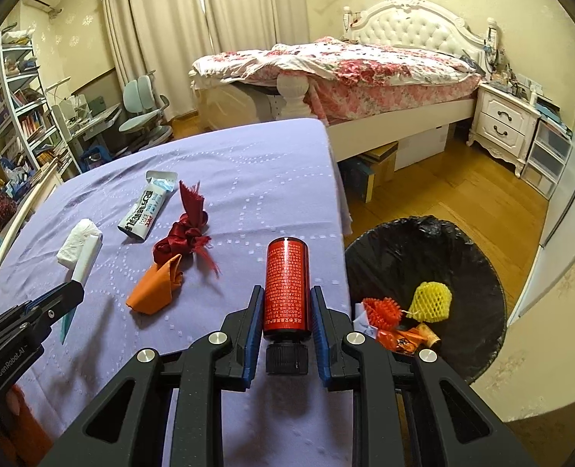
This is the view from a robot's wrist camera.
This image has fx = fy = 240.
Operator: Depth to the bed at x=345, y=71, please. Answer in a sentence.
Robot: The estimated depth of the bed at x=345, y=71 from the camera is 633 millimeters.
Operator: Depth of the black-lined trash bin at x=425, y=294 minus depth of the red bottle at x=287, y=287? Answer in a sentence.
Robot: In this image, the black-lined trash bin at x=425, y=294 is behind the red bottle at x=287, y=287 by roughly 199 millimeters.
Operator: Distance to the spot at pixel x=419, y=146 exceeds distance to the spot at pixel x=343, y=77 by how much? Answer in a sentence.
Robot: Seen from the camera, the spot at pixel x=419, y=146 lies further off than the spot at pixel x=343, y=77 by about 548 millimeters.
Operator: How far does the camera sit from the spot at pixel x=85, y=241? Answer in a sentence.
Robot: The camera sees the spot at pixel x=85, y=241 at a depth of 141 millimeters.
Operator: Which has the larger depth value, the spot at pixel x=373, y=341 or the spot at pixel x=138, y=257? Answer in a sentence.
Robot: Ranking the spot at pixel x=373, y=341 and the spot at pixel x=138, y=257 by depth, the farther comes out as the spot at pixel x=138, y=257.
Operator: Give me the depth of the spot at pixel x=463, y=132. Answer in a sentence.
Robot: The camera sees the spot at pixel x=463, y=132 at a depth of 1446 millimeters.
